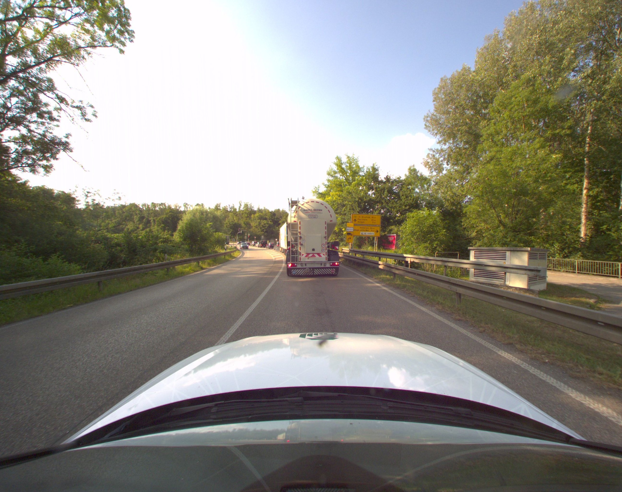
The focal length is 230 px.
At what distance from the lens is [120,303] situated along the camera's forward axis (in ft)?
21.0

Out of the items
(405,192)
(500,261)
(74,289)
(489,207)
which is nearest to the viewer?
(74,289)

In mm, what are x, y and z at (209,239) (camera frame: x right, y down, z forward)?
(-11818, -597, 26063)

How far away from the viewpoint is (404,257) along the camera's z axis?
1138 cm

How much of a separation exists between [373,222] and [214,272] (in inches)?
566

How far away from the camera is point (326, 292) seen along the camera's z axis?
7.30 metres

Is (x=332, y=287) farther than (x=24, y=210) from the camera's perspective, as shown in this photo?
No

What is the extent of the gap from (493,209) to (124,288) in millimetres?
17058

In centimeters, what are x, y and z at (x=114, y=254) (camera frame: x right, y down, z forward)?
(-1660, 80, 1919)

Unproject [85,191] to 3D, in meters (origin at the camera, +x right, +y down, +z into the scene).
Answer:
(-19.83, -4.51, 20.11)

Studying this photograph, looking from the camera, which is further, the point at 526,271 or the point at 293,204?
the point at 293,204

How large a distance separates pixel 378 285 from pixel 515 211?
8.96m

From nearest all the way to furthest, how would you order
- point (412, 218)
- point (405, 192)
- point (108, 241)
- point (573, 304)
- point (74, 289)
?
point (74, 289) → point (573, 304) → point (412, 218) → point (108, 241) → point (405, 192)

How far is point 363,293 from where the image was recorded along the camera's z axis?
7.24 m

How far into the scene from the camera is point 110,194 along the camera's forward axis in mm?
20836

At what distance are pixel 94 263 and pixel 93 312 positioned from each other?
1442 centimetres

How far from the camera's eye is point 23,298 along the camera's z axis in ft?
18.7

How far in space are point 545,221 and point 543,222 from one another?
27 cm

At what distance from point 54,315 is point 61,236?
1624 centimetres

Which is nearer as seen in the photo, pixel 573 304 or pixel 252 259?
pixel 573 304

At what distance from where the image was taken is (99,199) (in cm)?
2045

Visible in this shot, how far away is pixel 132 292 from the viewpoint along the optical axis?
7698 millimetres

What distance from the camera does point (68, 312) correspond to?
549 cm
